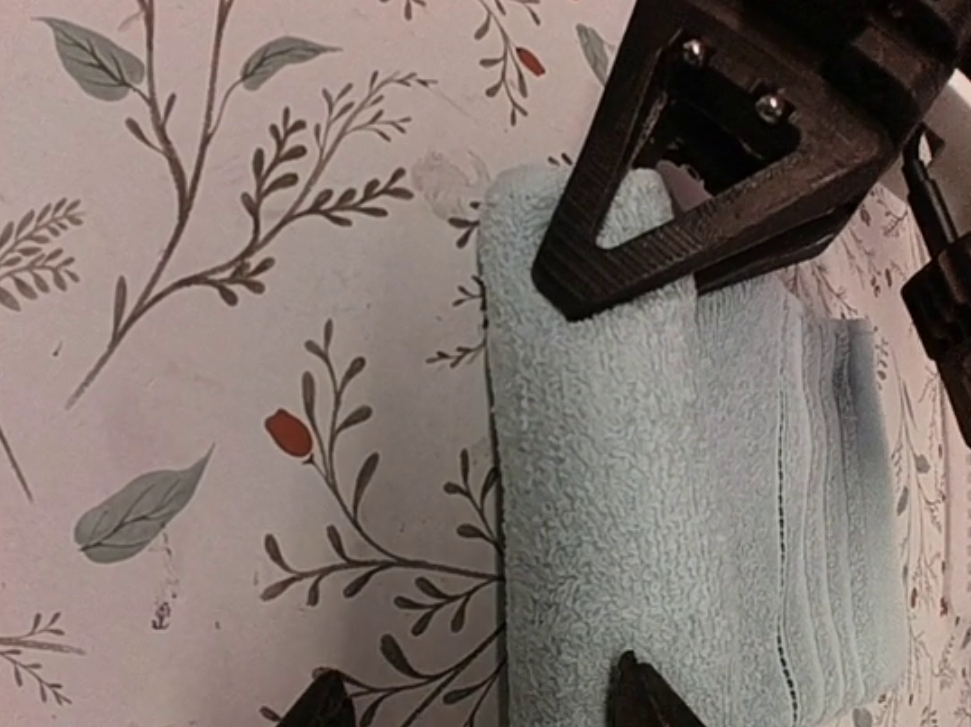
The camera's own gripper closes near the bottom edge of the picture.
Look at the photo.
Query: Does the towel near (697, 480) appear on the left or right relative to the tool tip? Reply in plain English.
Result: For alignment with the towel near (697, 480), the direction of travel is right.
Query: how far up or down should you move the gripper, in its own frame, to line up on the towel near (697, 480)? (Unit: centimetres) Reply in plain English.
Result: Aligning the fingers with the towel near (697, 480), as seen in the wrist camera, takes a vertical move of 1.8 centimetres up.
